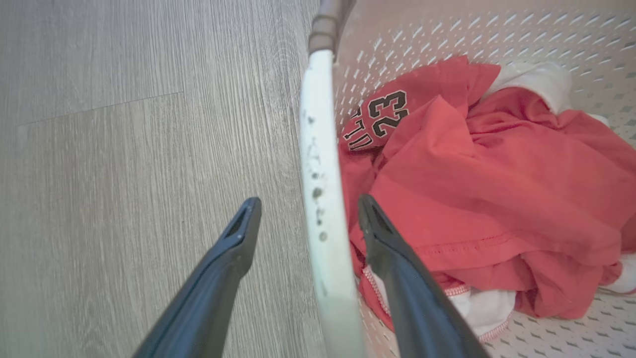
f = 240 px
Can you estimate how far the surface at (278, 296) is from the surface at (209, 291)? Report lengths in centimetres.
roughly 18.2 cm
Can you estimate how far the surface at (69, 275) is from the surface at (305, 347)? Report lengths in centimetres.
roughly 23.7 cm
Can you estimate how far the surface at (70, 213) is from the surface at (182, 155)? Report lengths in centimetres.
roughly 12.3 cm
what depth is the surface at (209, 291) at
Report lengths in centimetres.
Approximately 6.3 cm.
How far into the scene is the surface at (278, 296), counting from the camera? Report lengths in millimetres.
Its depth is about 224 mm.
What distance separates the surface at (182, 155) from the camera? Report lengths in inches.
9.8 in, roughly.
